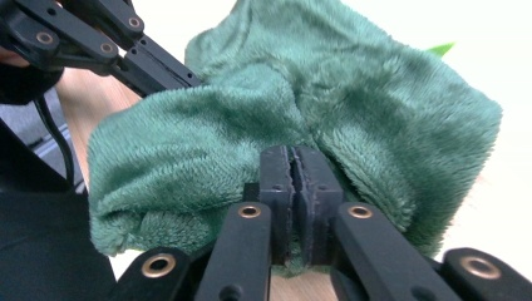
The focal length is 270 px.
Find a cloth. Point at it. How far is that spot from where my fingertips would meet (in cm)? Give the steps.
Where the fingertips would meet: pixel (287, 166), depth ≈ 11.2 cm
Cloth: pixel (314, 105), depth ≈ 10.6 cm
Ahead = object depth - fingertip depth = 10.6 - 11.2 = -0.6 cm
Right of the fingertips ≈ 1.0 cm
Down from the fingertips ≈ -2.4 cm
Straight-line distance = √(ahead² + right² + down²) = √((-0.6)² + 1.0² + (-2.4)²) = 2.7 cm
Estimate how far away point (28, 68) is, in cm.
17.9
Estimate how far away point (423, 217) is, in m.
0.089
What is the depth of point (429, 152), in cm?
10.3
